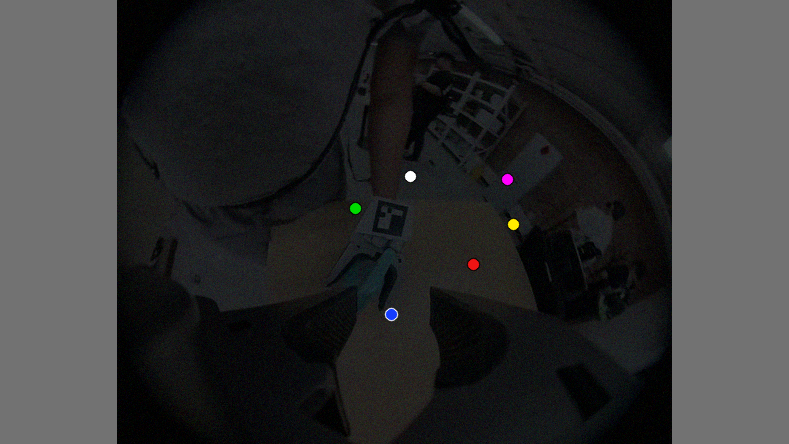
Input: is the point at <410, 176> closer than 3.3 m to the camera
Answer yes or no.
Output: Yes
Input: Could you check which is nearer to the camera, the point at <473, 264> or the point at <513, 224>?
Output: The point at <473, 264> is nearer the lens.
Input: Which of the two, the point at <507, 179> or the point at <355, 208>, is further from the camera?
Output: The point at <507, 179> is farther.
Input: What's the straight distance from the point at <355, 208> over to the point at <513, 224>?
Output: Around 3.14 m.
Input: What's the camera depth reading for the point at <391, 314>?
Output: I'd say 0.28 m.
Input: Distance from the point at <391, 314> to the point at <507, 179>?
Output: Estimated: 2.59 m.
